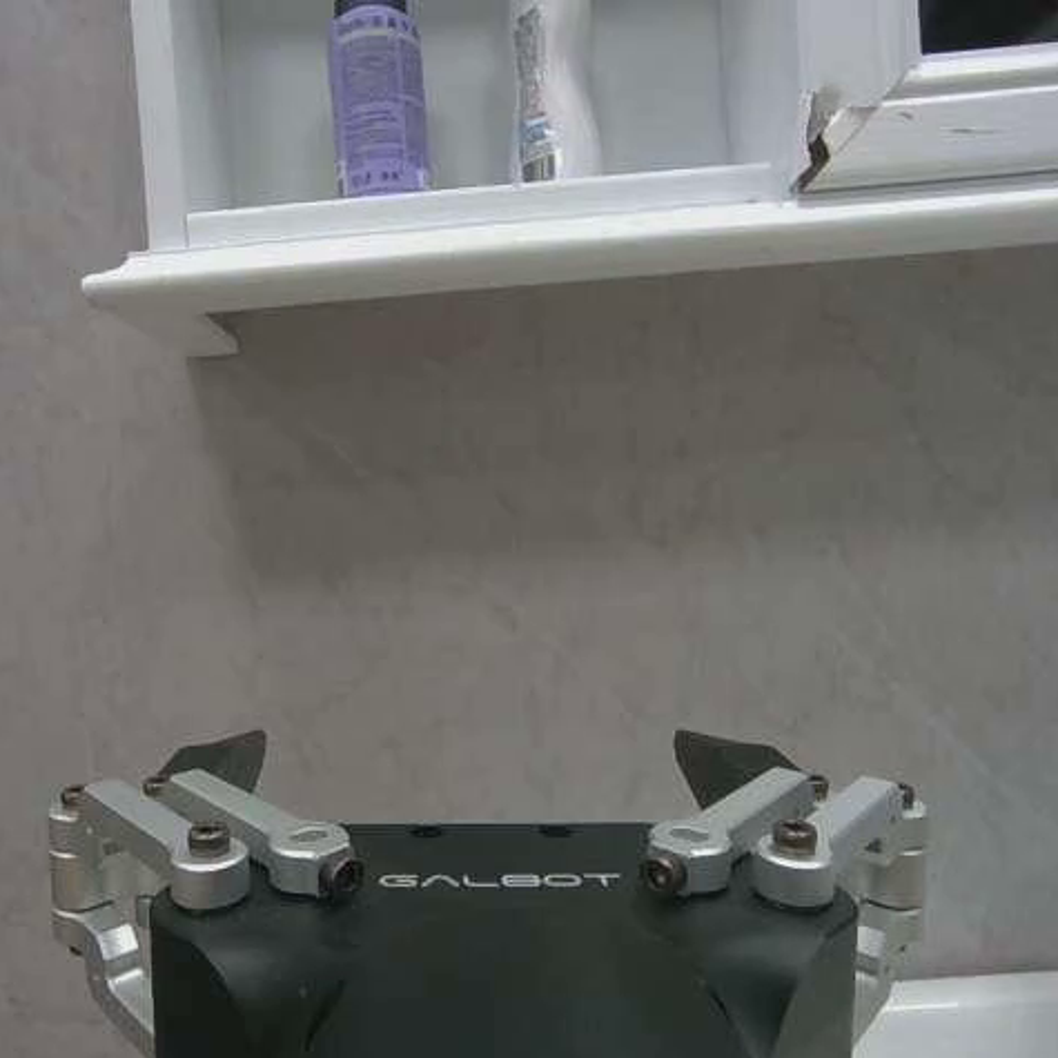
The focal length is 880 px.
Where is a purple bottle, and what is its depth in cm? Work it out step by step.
Position in the image: (375, 61)
Edges: (333, 100), (421, 92)
Span in pixels = √((421 - 333)² + (100 - 92)²) = 88 px
Physical span ≈ 4.1 cm
Depth = focal length × physical span / span in pixels = 880 × 4.1 / 88 = 41.0 cm
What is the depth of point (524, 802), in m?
0.486
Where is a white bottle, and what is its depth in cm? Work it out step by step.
Position in the image: (560, 143)
Edges: (518, 91), (587, 90)
Span in pixels = √((587 - 518)² + (91 - 90)²) = 69 px
Physical span ≈ 3.4 cm
Depth = focal length × physical span / span in pixels = 880 × 3.4 / 69 = 43.4 cm
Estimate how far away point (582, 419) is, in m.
0.477
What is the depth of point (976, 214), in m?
0.349
